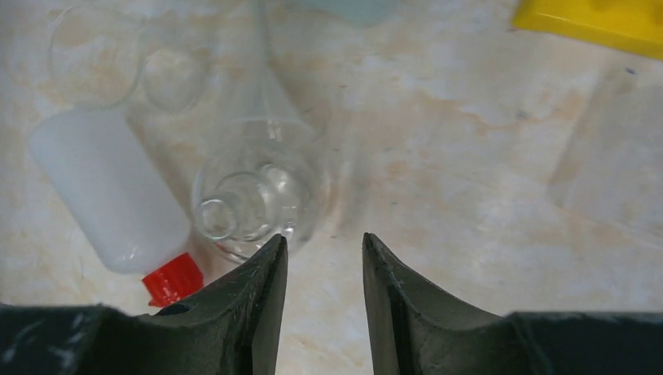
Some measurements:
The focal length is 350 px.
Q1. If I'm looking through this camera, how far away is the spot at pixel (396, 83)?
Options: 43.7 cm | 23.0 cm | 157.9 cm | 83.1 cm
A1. 23.0 cm

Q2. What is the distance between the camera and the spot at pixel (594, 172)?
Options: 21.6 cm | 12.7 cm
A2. 21.6 cm

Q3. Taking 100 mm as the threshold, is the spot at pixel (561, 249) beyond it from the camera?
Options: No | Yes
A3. Yes

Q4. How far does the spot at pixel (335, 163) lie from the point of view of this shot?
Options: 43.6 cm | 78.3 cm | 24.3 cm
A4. 24.3 cm

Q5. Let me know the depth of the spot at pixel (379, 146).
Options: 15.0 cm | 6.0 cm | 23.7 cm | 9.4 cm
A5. 23.7 cm

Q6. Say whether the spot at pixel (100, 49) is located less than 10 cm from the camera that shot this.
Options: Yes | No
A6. No

